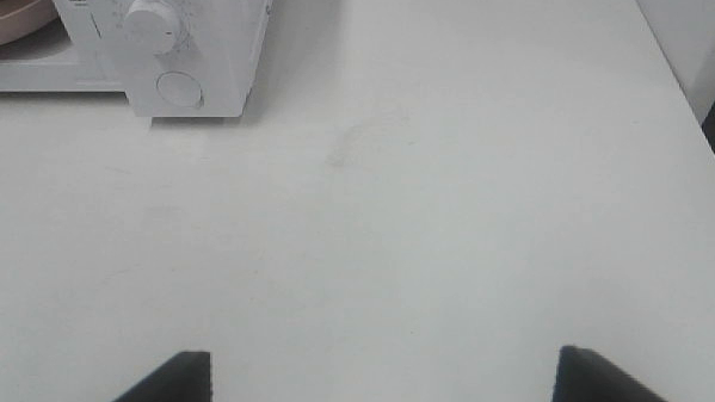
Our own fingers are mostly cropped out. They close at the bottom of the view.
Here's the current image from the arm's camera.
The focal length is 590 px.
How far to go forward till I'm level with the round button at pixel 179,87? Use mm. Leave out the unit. 377
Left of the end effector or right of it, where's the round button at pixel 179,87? left
